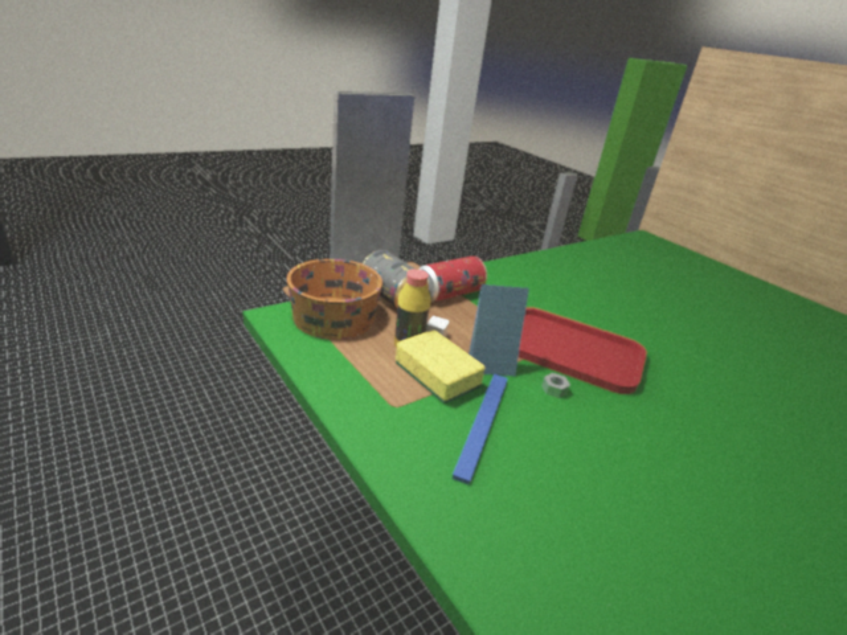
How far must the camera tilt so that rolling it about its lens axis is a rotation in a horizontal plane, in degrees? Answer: 60 deg
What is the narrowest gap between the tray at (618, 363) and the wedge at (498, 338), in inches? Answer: 0.8 in
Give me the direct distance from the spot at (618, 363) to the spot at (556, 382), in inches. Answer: 5.5 in
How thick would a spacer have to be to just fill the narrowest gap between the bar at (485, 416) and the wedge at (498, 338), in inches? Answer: 0.3 in
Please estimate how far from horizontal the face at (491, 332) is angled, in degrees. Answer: 75 deg
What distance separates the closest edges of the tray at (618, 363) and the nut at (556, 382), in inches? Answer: 1.2 in
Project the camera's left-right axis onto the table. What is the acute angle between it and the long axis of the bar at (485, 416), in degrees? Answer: 70 deg
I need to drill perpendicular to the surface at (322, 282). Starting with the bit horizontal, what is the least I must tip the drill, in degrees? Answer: 7 deg
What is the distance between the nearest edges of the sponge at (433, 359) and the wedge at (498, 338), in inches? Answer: 0.4 in
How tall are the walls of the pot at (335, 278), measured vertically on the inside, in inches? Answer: 2.7 in
